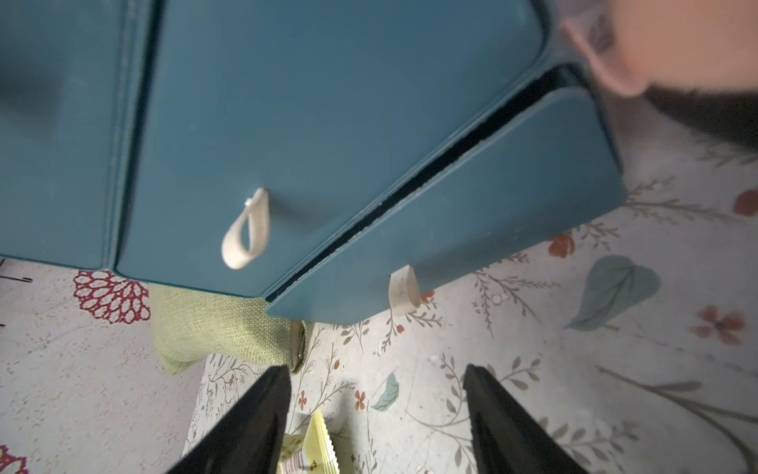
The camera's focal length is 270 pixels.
Input: Which way is the peach plush toy at <676, 36> from the gripper, left or right? Use a full sentence.
Output: Horizontally, the peach plush toy at <676, 36> is offset from the gripper to the right.
Input: Approach-axis distance from fingertips to the peach plush toy at <676, 36>, please. Use a full sentence.
Output: Moving straight along its axis, the tool tip reaches the level of the peach plush toy at <676, 36> after 5 mm.
Input: Tool frame: the peach plush toy at <676, 36>'s up/down offset from the tool axis? Use a full sentence.
Output: The vertical component of the peach plush toy at <676, 36>'s offset from the gripper axis, in the wrist image, is 97 mm up.
